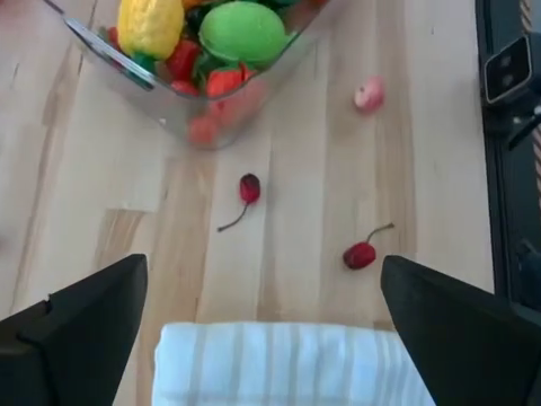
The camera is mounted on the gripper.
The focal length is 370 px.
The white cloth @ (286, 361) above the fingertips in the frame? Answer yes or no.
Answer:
no
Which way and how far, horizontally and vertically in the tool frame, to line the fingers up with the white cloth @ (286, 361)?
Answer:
right 2.7 cm, then down 13.0 cm
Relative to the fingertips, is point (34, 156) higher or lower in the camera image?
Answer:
higher
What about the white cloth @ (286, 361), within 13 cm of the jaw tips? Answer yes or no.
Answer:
no
